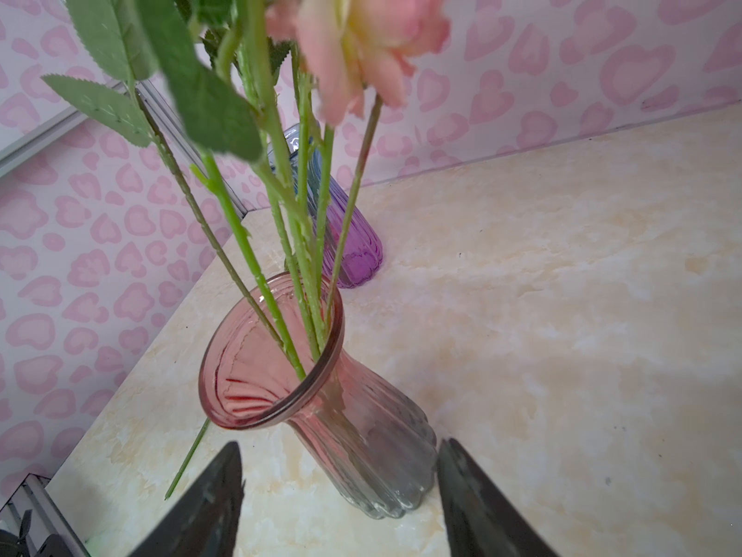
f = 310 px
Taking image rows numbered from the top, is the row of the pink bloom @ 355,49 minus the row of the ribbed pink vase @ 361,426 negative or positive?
negative
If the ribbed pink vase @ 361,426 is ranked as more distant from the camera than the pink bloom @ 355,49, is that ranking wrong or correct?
correct
